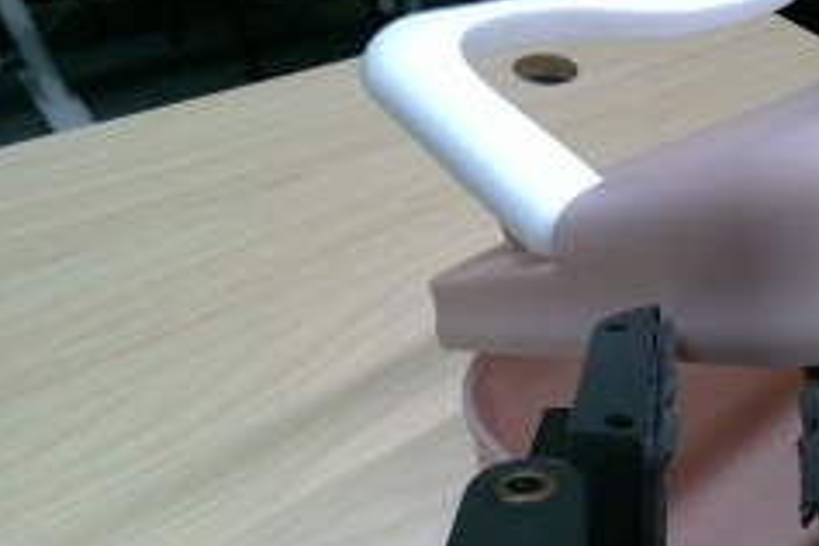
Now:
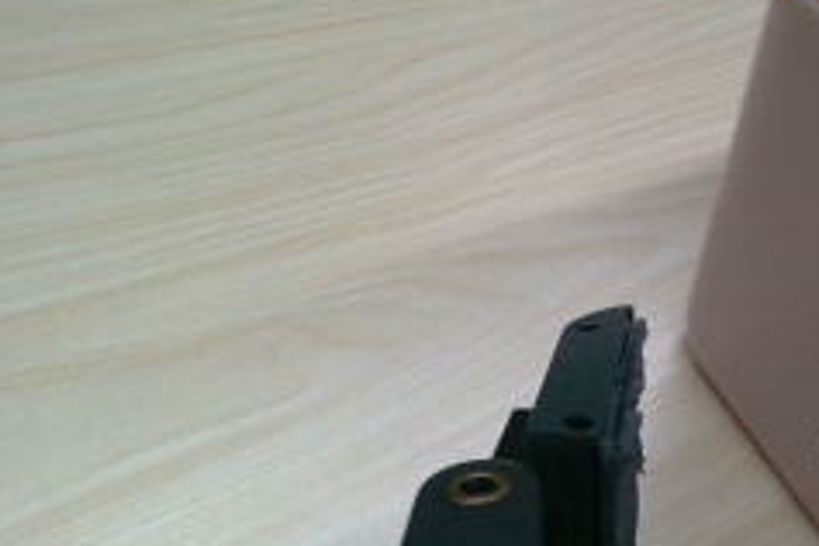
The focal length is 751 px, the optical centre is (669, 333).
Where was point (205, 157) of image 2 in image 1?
[56, 503]
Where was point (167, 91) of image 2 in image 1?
[15, 439]
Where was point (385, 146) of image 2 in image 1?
[224, 454]
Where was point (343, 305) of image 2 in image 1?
out of view
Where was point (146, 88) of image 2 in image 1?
out of view
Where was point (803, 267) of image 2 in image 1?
out of view
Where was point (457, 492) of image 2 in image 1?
on the gripper
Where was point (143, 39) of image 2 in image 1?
out of view
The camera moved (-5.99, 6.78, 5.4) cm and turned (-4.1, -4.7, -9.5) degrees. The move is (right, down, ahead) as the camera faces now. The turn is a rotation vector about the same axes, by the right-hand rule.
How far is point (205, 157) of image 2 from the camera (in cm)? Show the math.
Same point in image 1: (56, 503)
Lens distortion: too large to triangulate
Depth by eye ~ 25.8 cm
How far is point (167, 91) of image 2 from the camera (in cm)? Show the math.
Same point in image 1: (15, 439)
Lens distortion: too large to triangulate
Depth by eye ~ 27.5 cm
